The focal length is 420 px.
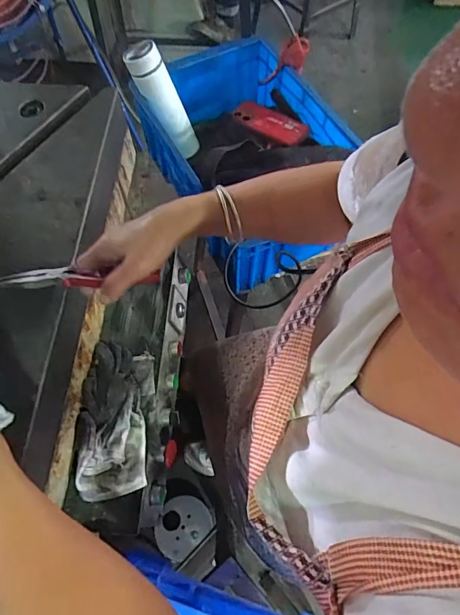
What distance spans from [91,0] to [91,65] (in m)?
0.357

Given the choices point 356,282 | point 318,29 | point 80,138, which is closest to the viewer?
point 356,282

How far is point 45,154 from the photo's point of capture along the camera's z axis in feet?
1.784

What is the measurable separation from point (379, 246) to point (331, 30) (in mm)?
1892

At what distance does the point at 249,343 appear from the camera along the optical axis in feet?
2.163

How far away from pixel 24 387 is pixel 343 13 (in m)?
1.935

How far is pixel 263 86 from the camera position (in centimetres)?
84.7

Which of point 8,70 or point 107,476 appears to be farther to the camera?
point 8,70

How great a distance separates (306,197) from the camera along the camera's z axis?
1.378ft

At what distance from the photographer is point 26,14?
1.166 metres

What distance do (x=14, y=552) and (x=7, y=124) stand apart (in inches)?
20.36

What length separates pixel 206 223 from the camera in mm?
400

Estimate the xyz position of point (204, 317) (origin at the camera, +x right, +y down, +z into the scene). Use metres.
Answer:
(-0.085, 0.033, 1.398)

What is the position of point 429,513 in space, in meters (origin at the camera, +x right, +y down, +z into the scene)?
(0.078, 0.080, 0.163)

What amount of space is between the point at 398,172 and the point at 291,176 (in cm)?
18.3

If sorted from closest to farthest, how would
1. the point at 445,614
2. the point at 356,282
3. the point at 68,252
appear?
the point at 445,614
the point at 356,282
the point at 68,252

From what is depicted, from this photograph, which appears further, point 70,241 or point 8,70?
point 8,70

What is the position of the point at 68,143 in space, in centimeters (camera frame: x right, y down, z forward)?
(-21.5, -21.9, 55.6)

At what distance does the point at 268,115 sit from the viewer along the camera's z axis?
84.1cm

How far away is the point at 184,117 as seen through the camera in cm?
83.9

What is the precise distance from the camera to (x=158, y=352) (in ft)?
1.906

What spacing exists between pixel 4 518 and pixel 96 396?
24.5 centimetres

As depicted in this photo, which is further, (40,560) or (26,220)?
(26,220)
